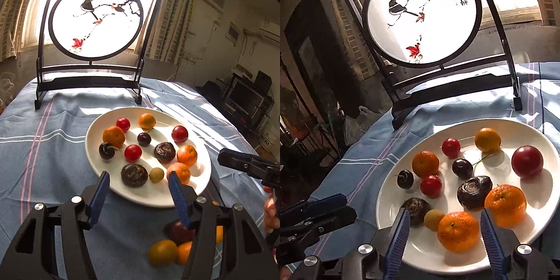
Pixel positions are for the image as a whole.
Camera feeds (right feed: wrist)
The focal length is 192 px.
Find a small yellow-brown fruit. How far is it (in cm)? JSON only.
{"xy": [434, 219], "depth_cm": 21.6}
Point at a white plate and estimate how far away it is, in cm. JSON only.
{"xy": [542, 194], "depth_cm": 20.1}
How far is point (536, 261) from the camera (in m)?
0.067
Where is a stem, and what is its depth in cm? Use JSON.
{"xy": [480, 161], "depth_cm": 29.2}
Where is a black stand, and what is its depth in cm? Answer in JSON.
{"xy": [422, 12], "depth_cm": 34.7}
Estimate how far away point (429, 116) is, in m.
0.489
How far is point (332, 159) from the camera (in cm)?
211.8
